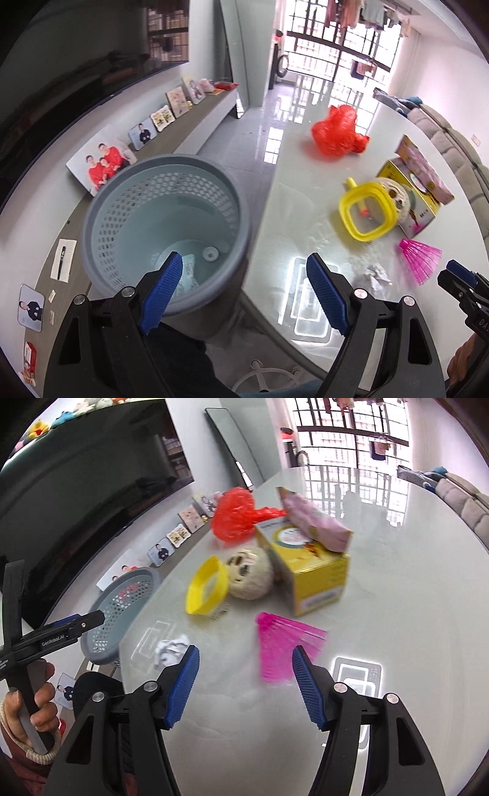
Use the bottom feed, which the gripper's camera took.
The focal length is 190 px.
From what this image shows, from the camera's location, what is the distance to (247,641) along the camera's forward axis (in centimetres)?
19.5

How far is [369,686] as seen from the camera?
5.21 inches

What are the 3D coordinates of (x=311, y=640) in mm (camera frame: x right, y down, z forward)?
(63, 33, 175)

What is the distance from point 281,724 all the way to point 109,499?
1.11 meters

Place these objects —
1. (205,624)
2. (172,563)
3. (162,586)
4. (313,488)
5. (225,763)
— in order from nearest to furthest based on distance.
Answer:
(225,763) → (205,624) → (162,586) → (313,488) → (172,563)

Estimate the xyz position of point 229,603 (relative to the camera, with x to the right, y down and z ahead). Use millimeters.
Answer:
(-20, -4, 235)

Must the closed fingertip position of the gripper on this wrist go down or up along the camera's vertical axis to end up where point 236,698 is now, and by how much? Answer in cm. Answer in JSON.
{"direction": "down", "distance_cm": 4.7}

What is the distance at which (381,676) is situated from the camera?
134mm

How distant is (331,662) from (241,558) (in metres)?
0.15

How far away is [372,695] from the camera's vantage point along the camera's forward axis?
0.415 feet

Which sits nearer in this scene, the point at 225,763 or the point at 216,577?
the point at 225,763

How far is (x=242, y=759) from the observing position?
12.0 cm

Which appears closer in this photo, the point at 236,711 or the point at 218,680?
the point at 236,711

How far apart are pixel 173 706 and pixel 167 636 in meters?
0.17

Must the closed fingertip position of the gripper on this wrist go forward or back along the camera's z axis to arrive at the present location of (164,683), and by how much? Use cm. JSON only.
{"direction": "back", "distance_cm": 5.0}

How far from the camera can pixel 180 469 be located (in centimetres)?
102.2

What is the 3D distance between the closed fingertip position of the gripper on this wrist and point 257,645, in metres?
0.06

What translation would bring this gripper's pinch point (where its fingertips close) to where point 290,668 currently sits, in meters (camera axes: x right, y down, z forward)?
(0.039, 0.020, 0.033)

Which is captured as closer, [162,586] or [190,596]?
[190,596]

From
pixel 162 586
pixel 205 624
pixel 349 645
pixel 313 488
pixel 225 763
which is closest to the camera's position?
pixel 225 763

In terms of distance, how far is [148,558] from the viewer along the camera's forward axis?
3.510 ft

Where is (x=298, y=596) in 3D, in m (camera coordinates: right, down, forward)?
(0.049, -0.010, 0.172)

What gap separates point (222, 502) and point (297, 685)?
0.28 m

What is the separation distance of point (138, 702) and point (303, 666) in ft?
0.28

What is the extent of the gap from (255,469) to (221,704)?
230.3 centimetres

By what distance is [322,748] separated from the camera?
0.11 m

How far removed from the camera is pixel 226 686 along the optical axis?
6.58 inches
